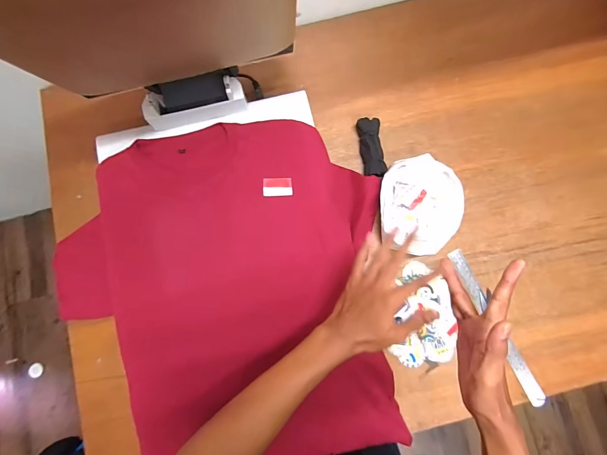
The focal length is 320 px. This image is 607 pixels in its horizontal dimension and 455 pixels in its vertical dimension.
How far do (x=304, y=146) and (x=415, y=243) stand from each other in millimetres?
299

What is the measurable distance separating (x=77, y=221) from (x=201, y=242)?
34.2cm

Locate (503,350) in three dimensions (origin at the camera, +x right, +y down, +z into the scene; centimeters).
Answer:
(19.2, 11.9, 31.0)

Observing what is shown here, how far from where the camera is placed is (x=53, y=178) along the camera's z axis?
716mm

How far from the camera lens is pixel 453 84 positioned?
2.358 feet

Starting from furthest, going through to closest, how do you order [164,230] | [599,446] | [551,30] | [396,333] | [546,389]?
[599,446] > [551,30] > [546,389] > [164,230] > [396,333]

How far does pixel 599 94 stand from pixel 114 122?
1.09 meters

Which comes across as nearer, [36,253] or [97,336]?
[97,336]

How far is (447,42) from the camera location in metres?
0.75

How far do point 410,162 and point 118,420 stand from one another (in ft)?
2.58

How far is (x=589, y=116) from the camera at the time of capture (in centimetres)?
68.3

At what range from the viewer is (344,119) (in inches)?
28.42

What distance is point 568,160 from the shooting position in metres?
0.69

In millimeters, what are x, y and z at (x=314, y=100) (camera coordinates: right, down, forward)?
(25, -288, 730)

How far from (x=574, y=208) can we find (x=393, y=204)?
1.262ft

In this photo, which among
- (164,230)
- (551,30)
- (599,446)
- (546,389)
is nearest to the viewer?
(164,230)

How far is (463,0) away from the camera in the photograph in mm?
776

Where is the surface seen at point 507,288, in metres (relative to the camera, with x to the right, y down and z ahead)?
(0.221, 0.065, 0.348)

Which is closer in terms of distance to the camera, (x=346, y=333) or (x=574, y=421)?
(x=346, y=333)

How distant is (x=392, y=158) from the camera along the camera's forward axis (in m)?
0.69

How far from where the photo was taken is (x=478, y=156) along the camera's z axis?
2.283ft

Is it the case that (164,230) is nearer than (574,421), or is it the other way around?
(164,230)

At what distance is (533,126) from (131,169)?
816 mm
